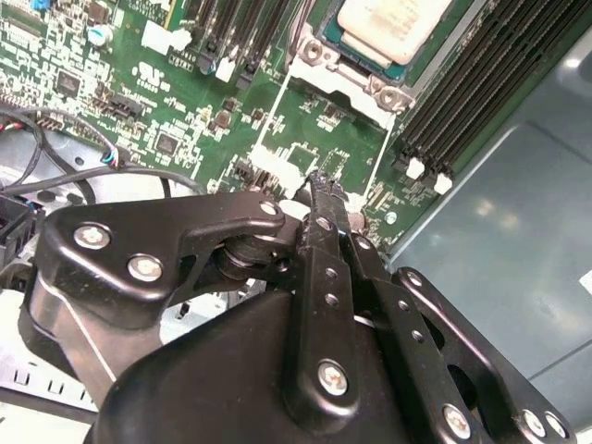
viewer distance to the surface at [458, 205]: 217 mm.
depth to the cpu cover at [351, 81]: 187 mm.
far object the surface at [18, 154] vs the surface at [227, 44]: The surface at [18, 154].
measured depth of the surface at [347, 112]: 204 mm.
